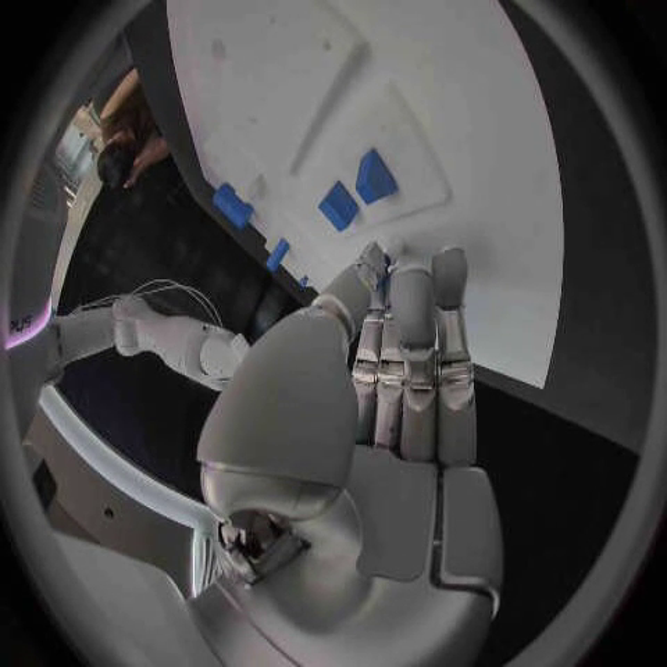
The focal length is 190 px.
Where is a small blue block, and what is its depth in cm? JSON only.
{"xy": [375, 181], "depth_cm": 7.5}
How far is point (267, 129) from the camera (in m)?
0.100
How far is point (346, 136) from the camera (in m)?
0.077
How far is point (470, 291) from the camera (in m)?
0.112
